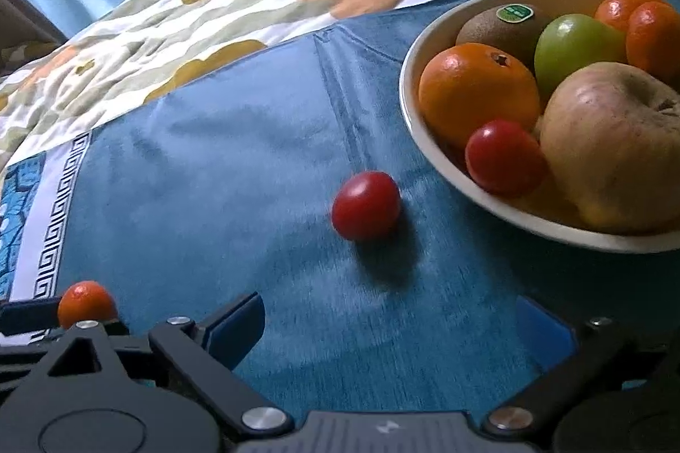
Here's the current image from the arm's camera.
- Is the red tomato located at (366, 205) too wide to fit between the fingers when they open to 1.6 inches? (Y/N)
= N
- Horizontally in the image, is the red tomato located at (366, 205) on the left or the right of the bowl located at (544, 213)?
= left
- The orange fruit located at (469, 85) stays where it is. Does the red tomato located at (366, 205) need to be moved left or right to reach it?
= right
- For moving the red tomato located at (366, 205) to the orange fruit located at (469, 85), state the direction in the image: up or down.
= up
